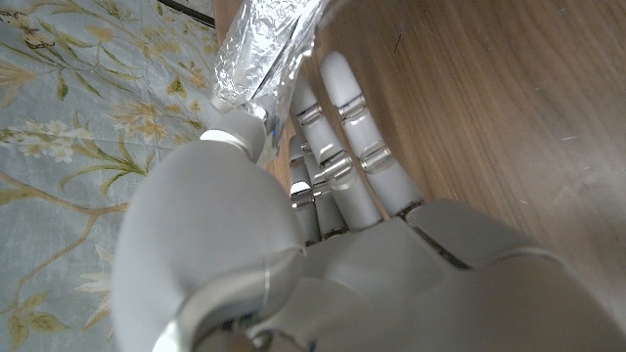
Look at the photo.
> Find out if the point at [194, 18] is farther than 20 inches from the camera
Yep.
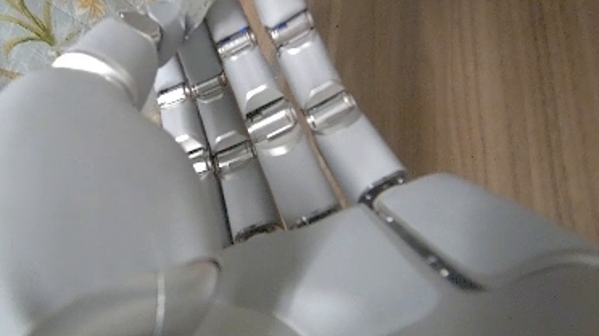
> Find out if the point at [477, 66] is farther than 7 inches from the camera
Yep.
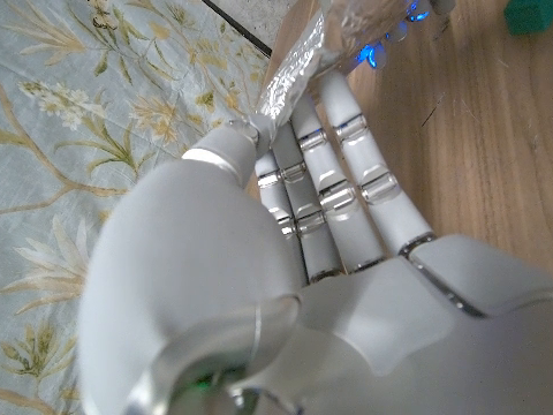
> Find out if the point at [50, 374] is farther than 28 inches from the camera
Nope.
